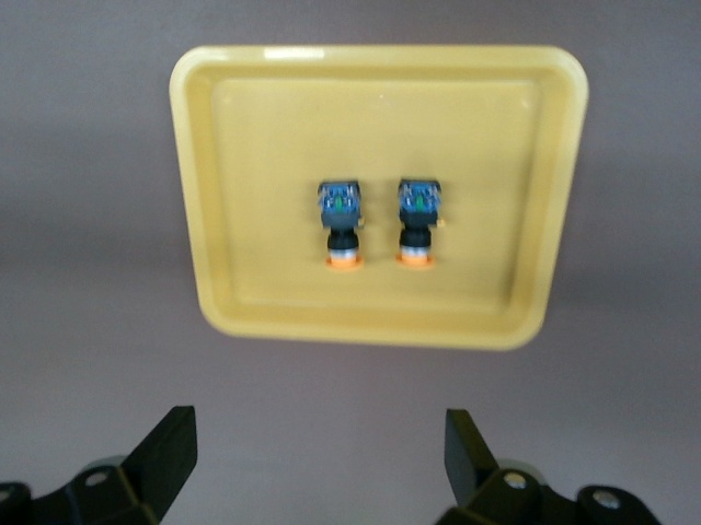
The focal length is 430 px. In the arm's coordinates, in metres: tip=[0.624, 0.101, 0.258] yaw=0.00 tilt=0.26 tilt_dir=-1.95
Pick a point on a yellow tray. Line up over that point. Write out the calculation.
Yellow tray: at (274, 120)
Spot straight below the gripper: (365, 232)
Offset right in the picture ~ -0.080 m
Offset up in the picture ~ 0.103 m
Picture right, in the arm's axes = (cos(yaw), sin(yaw)) = (cos(0.00), sin(0.00)) = (1.000, 0.000)
Picture up, in the arm's axes = (-sin(yaw), cos(yaw)) = (0.000, 1.000)
Move = offset right * picture right + offset up * picture up = -0.080 * (1.000, 0.000) + 0.103 * (0.000, 1.000) = (-0.080, 0.103) m
New position = tip + move = (0.624, 0.101) + (-0.080, 0.103) = (0.544, 0.204) m
Distance to move = sqrt((-0.080)**2 + 0.103**2) = 0.130 m
Already lined up (within 0.02 m)? 0.130 >= 0.02, so no
